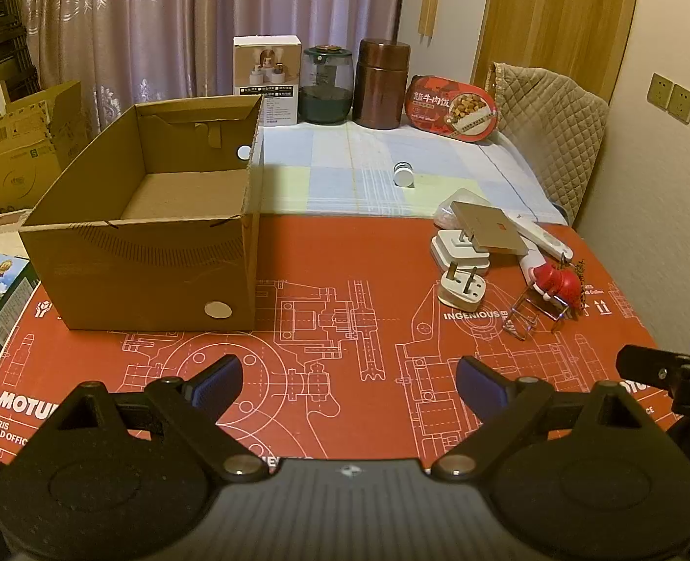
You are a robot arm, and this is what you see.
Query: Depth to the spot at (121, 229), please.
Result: About 9.4 in.
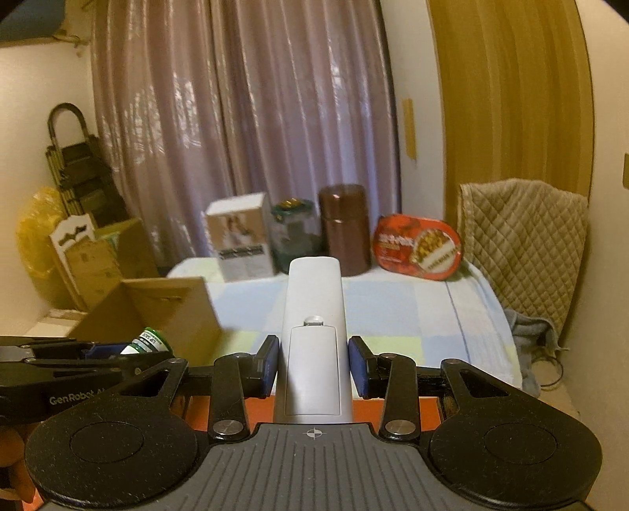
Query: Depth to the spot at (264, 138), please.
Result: About 55.4 in.
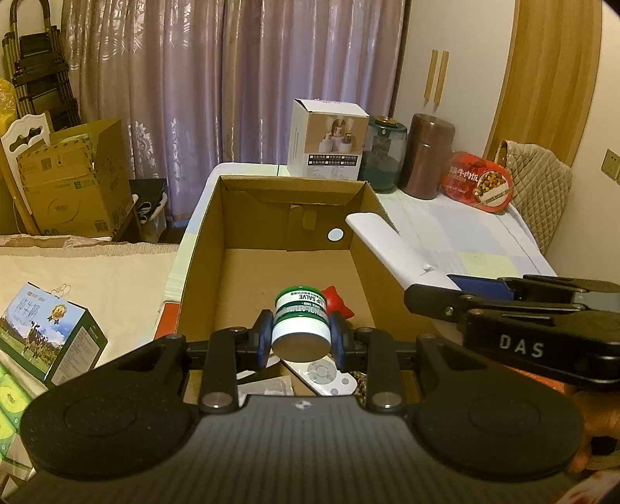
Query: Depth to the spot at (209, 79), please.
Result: About 48.6 in.
